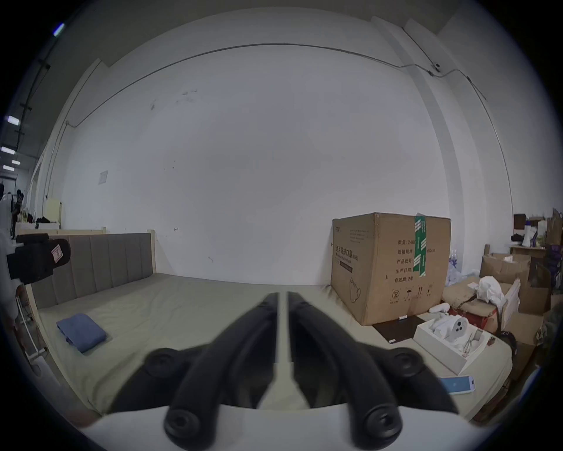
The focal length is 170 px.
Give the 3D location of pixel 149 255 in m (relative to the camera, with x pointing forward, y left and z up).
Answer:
(1.116, 1.126, -0.254)

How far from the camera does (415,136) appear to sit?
47.99 inches

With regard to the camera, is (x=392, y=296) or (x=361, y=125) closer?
(x=392, y=296)

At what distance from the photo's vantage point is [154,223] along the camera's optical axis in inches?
47.69

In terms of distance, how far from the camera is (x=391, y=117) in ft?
4.005

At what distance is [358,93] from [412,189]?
1.094m

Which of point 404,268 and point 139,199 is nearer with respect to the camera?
point 404,268

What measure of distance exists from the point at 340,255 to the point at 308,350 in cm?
101.7

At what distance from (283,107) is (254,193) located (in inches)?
32.88

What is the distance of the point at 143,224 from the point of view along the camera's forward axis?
3.970 ft

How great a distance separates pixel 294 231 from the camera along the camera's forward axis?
3.978 ft

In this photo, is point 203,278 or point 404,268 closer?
point 404,268

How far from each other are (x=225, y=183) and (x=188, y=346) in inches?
43.12

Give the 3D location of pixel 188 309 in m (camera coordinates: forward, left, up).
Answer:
(0.681, 0.466, -0.417)

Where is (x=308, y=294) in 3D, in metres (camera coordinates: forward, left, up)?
(0.995, -0.171, -0.436)

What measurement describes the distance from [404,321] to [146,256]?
179.1 cm

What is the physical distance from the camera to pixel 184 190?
1.217m

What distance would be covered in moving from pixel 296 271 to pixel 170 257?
3.485ft

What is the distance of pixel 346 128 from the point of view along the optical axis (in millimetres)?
1221

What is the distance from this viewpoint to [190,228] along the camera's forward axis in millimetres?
1212

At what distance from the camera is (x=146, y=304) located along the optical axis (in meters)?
0.612
